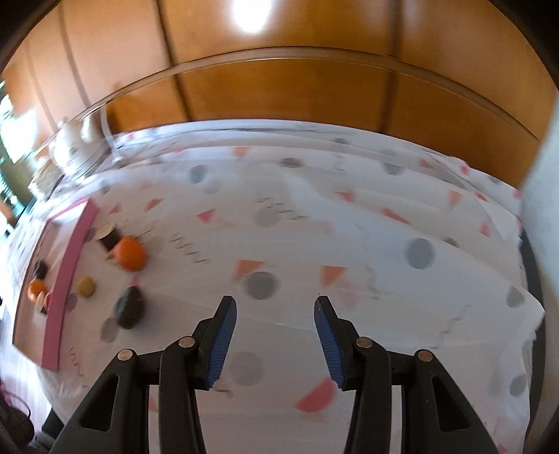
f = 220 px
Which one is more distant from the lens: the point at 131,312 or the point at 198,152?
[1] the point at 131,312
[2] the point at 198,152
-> [2]
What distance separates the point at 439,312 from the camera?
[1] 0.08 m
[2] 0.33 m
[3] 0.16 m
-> [3]
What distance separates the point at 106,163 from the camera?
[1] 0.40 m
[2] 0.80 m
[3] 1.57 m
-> [1]
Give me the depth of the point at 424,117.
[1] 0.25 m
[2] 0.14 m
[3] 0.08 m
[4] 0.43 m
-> [1]
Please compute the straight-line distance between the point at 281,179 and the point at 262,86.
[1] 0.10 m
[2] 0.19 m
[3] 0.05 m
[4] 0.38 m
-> [2]
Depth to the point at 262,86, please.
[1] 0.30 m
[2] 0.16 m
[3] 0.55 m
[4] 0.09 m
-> [1]
